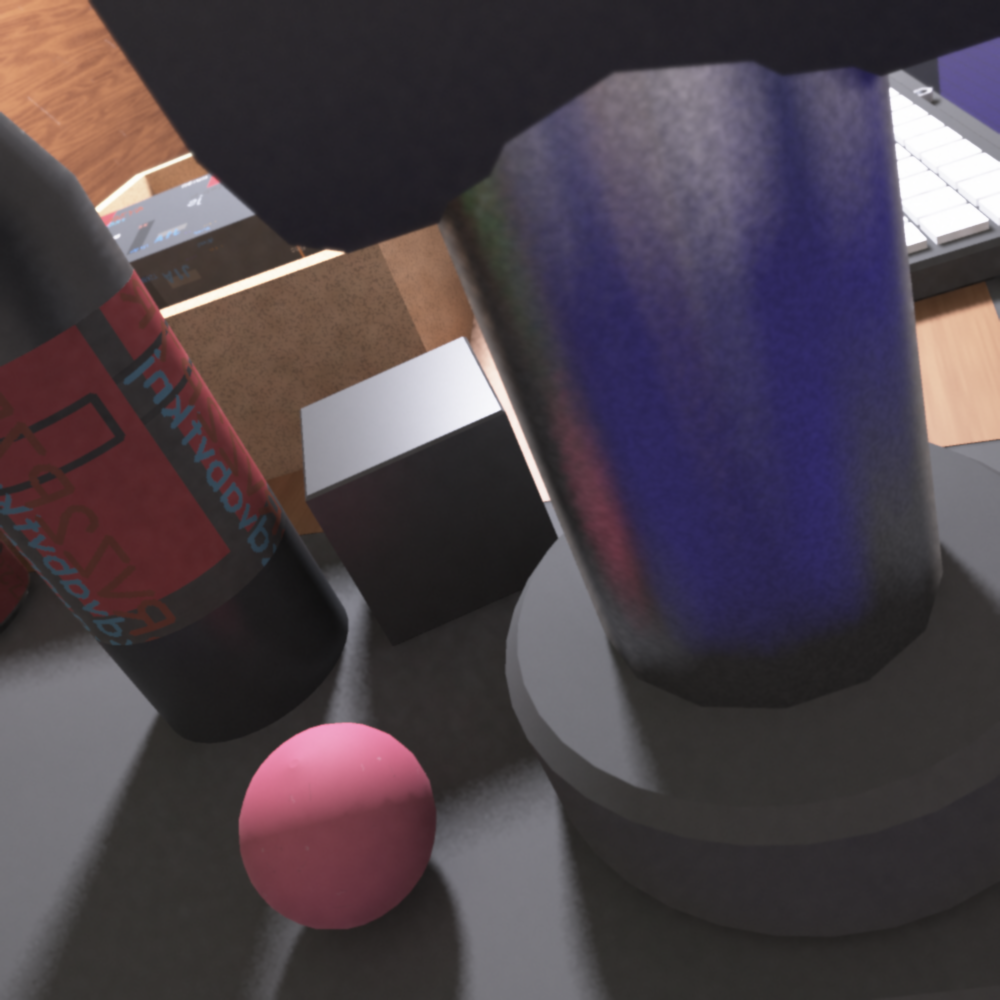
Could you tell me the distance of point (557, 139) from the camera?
3.92 inches

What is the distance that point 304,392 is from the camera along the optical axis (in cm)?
34.0

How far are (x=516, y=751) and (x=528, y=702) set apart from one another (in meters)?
0.04

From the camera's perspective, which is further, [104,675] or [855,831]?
[104,675]

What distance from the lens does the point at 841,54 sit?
9.5 centimetres

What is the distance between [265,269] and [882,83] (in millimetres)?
366

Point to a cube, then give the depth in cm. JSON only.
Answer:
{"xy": [424, 491], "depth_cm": 22.9}

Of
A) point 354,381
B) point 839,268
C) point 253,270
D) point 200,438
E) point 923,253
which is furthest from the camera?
point 253,270

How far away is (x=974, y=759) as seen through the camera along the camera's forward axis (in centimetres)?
13.2

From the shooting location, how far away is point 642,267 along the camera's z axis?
0.11 meters

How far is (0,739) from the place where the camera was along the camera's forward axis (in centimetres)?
28.6

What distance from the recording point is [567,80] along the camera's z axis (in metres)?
0.09

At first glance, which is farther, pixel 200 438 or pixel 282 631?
pixel 282 631

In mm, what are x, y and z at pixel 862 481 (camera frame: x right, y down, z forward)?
(52, -3, 128)

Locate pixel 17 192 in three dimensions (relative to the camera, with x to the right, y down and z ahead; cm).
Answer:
(-9.7, -6.2, 18.0)

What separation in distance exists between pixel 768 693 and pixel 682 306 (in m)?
0.07

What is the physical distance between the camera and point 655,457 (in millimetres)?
124

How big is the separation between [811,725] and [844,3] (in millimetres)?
103
